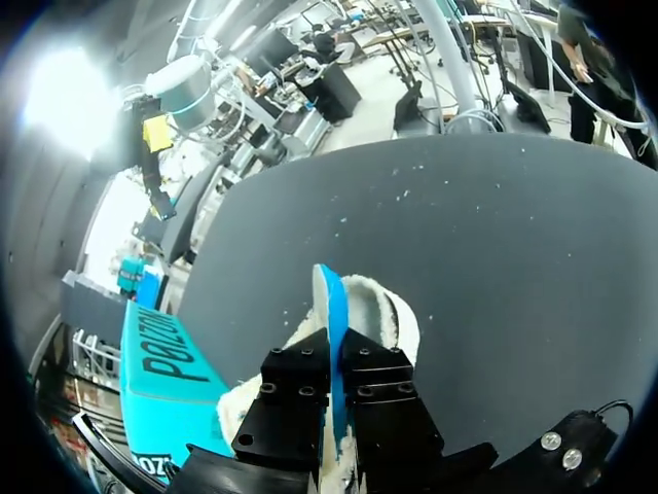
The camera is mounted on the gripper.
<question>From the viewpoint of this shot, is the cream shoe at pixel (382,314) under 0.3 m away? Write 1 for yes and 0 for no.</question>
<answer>1</answer>
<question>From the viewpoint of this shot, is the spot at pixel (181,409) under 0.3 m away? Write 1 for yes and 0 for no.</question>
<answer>1</answer>
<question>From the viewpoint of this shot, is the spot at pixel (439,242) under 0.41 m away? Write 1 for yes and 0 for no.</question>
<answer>1</answer>
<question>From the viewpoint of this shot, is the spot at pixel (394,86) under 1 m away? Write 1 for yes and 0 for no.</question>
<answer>0</answer>
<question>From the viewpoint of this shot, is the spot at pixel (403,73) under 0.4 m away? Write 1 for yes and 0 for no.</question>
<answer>0</answer>
